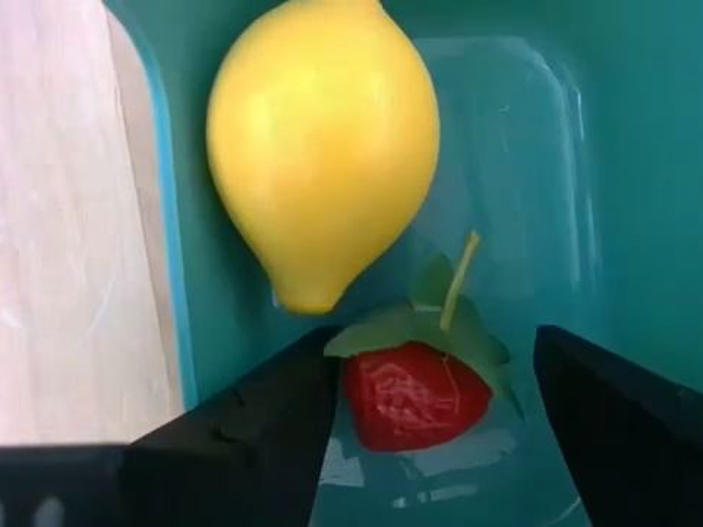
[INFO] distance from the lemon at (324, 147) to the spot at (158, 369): 6.8 cm
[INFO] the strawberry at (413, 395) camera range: 9.4 cm
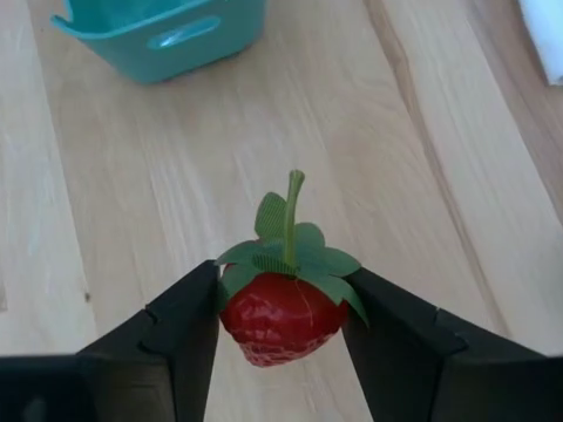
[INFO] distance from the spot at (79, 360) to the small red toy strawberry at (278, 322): 4.9 cm
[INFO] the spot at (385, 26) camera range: 20.7 cm
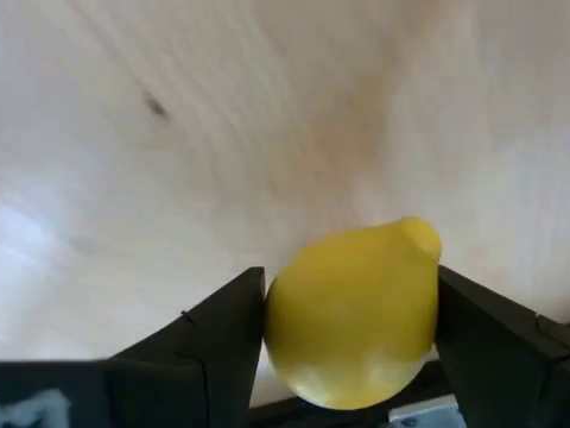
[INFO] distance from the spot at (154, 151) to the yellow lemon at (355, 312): 7.6 cm
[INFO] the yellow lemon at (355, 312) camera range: 9.0 cm
